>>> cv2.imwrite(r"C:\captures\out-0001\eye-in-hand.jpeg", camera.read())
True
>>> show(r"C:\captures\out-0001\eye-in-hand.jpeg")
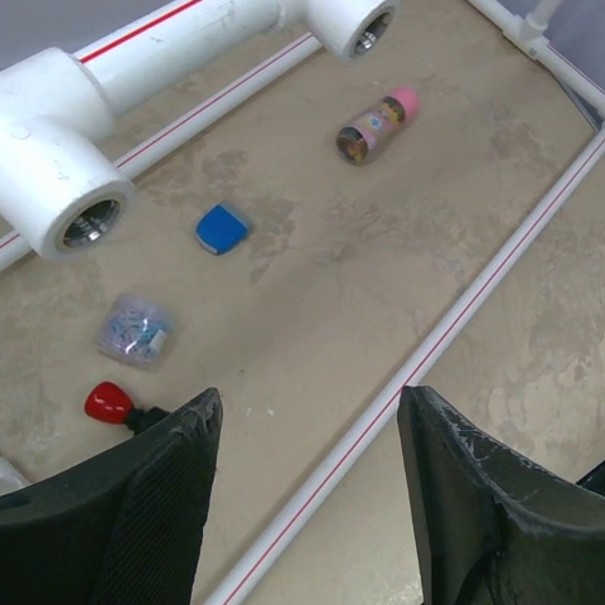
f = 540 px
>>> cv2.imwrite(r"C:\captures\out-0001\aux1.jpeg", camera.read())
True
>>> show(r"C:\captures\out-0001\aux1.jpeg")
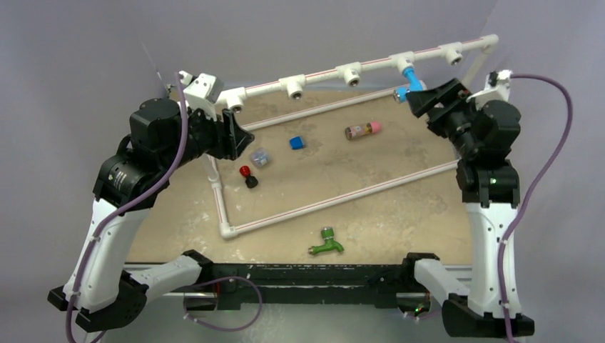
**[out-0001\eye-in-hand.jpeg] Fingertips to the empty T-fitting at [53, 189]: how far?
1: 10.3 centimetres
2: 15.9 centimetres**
1

